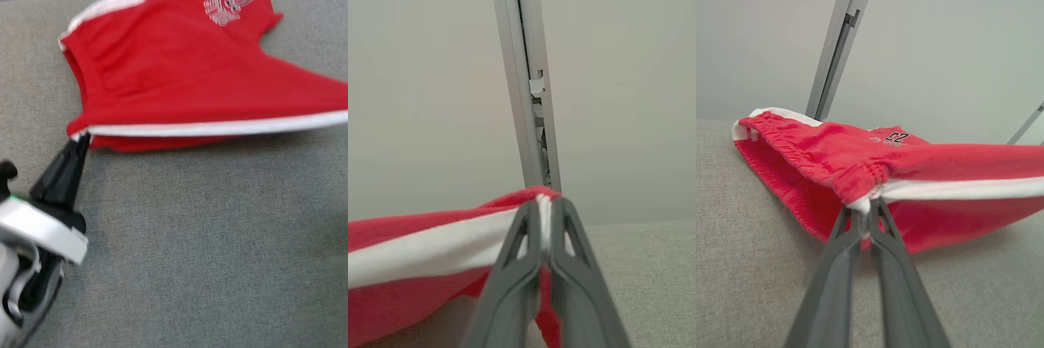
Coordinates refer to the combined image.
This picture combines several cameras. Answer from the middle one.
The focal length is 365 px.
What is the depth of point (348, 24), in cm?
60.2
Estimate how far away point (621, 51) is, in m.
0.584
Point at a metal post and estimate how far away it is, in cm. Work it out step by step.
Pixel: (520, 52)
Edges: (500, 39), (544, 32)
Apparent span = sqrt((544 - 500)^2 + (39 - 32)^2) = 45 px
Physical span ≈ 7.1 cm
Depth = focal length * physical span / apparent span = 365 * 7.1 / 45 = 57.6 cm
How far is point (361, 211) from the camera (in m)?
0.734
